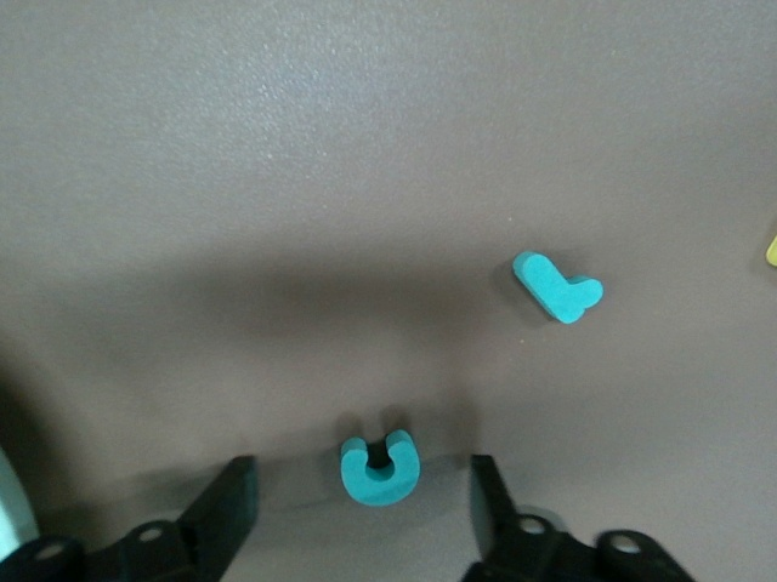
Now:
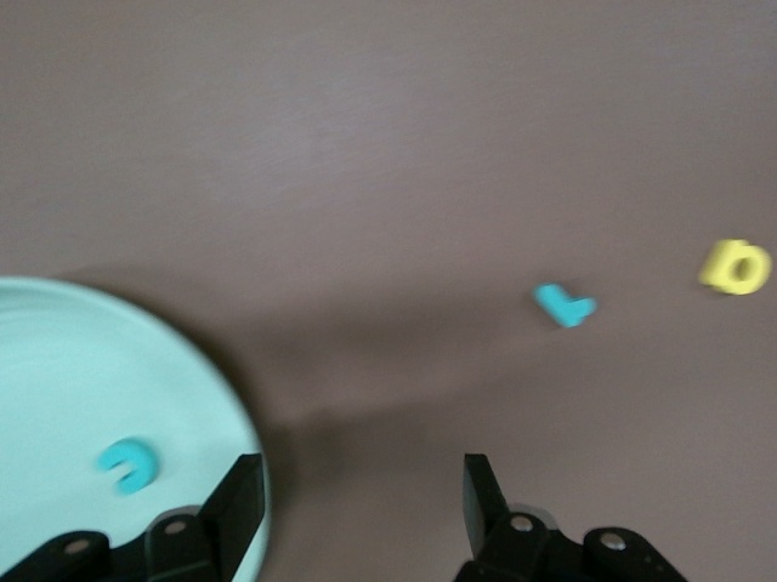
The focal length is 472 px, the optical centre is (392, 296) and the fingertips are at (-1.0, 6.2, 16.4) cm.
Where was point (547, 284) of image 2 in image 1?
[534, 254]
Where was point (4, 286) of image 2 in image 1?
out of view
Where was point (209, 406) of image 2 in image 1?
out of view
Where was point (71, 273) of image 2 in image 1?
out of view
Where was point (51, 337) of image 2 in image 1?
out of view
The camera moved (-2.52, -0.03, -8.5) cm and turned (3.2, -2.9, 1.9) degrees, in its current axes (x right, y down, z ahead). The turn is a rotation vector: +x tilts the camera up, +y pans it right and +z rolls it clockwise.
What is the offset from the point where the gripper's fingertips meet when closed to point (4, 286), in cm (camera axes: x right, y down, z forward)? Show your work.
In image 1: out of view, so can't triangulate
Depth ≈ 18.8 cm
Right of the camera = (x − centre x) × depth ÷ focal length = (4 − 392) × 18.8 ÷ 472 = -15.5 cm
Down from the camera = (y − centre y) × depth ÷ focal length = (286 − 296) × 18.8 ÷ 472 = -0.4 cm
From the fingertips = (right, down, depth) − fingertips = (-15.5, -0.4, 18.8) − (-1.0, 6.2, 16.4) = (-14.5, -6.6, 2.4) cm
Is that point where the fingertips would close? no
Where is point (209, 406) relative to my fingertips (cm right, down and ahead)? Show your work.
In image 1: out of view, so can't triangulate
Depth ≈ 21.2 cm
Right of the camera = (x − centre x) × depth ÷ focal length = (209 − 392) × 21.2 ÷ 472 = -8.2 cm
Down from the camera = (y − centre y) × depth ÷ focal length = (406 − 296) × 21.2 ÷ 472 = 4.9 cm
From the fingertips = (right, down, depth) − fingertips = (-8.2, 4.9, 21.2) − (-1.0, 6.2, 16.4) = (-7.2, -1.3, 4.8) cm
Is that point where the fingertips would close? no
